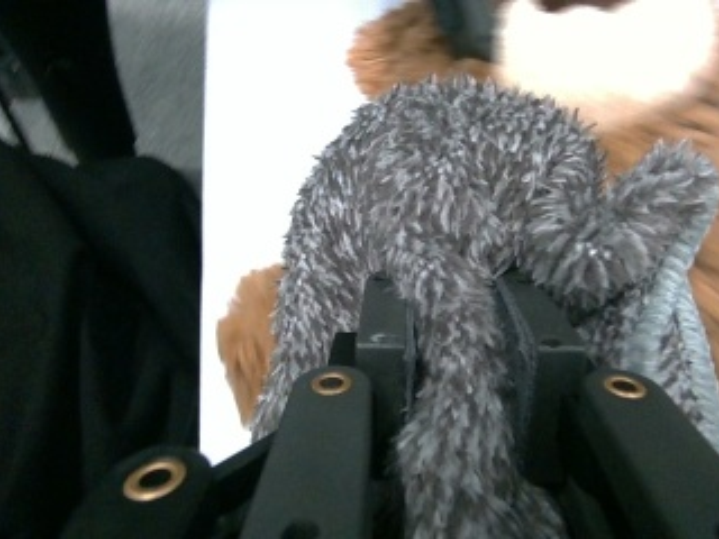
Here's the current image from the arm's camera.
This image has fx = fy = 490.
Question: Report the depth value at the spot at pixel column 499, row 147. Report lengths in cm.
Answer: 11.6 cm

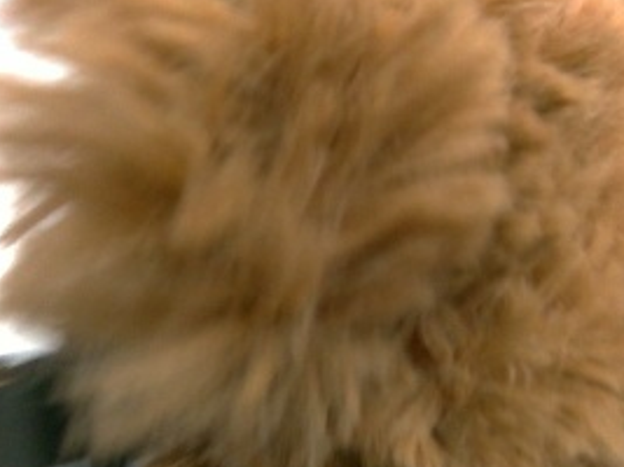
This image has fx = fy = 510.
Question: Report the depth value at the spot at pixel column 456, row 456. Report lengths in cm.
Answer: 6.2 cm

